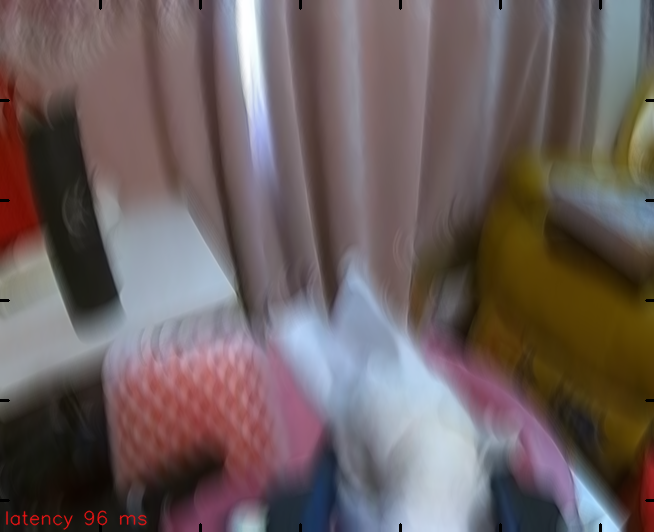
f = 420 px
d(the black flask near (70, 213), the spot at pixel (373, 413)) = 39.4 centimeters
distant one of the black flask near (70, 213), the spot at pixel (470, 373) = The black flask near (70, 213)
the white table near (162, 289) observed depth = 47.0 centimeters
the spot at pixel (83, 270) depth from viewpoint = 39.3 centimeters
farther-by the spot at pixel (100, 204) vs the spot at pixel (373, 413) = 62.9 centimeters
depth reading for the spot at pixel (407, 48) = 94.1 centimeters
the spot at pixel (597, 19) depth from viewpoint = 103.3 centimeters
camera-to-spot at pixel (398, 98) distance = 99.4 centimeters
